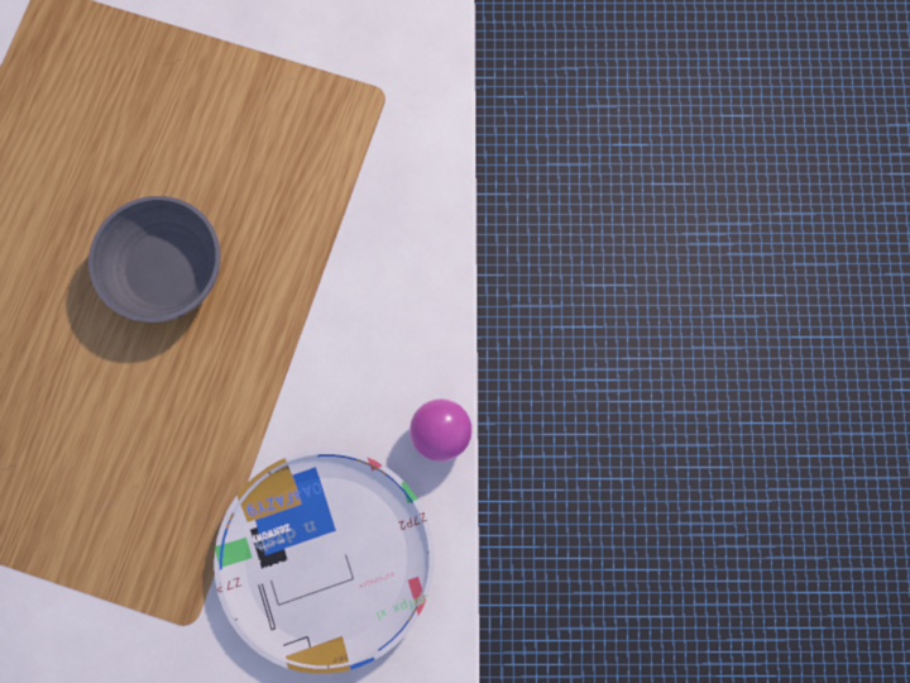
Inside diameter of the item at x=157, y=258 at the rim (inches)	3.1
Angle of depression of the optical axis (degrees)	78
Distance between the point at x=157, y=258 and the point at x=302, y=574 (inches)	9.1
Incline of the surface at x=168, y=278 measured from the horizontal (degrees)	0
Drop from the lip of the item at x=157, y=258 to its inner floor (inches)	0.9
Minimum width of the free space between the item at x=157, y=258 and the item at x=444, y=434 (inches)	6.1
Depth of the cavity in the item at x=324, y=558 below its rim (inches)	0.4
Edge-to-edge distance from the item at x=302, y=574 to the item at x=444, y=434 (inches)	0.8
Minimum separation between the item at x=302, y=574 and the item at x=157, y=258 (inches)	4.4
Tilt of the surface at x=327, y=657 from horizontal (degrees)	31
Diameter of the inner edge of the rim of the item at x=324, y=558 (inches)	5.1
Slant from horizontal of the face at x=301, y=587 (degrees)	0
